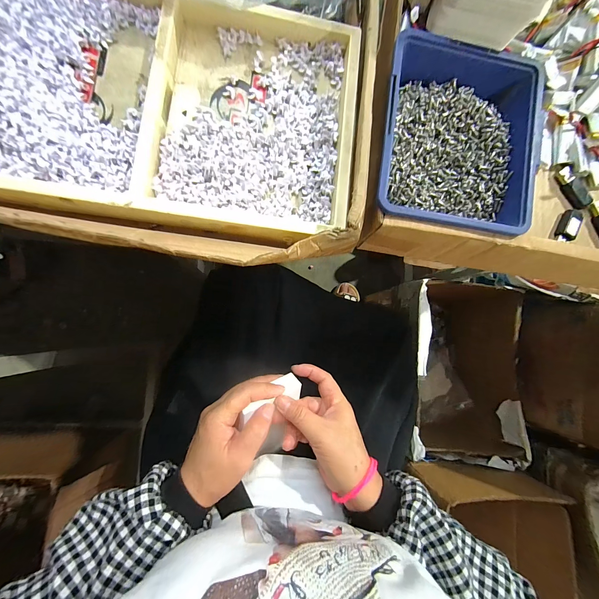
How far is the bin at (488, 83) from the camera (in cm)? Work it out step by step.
Edges: (473, 45), (451, 226)
Actual span ≈ 15.3 cm
Span in pixels = √((473 - 451)² + (226 - 45)²) = 182 px
Focal length ≈ 270 px
Depth = focal length × actual span / span in pixels = 270 × 15.3 / 182 = 22.7 cm
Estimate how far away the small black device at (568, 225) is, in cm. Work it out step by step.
Edges: (574, 209), (563, 241)
Actual span ≈ 3.4 cm
Span in pixels = √((574 - 563)² + (241 - 209)²) = 34 px
Depth = focal length × actual span / span in pixels = 270 × 3.4 / 34 = 27.0 cm
